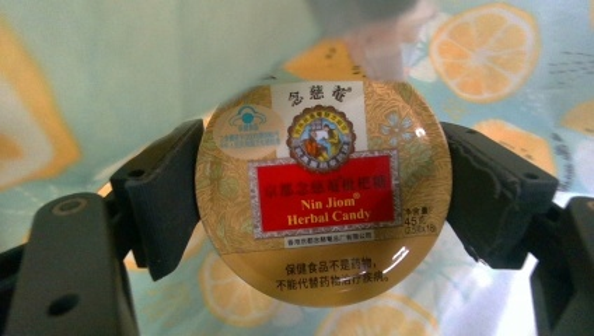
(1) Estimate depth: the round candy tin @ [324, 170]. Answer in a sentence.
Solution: The depth is 0.075 metres.
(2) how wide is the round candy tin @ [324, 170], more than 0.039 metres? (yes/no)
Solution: yes
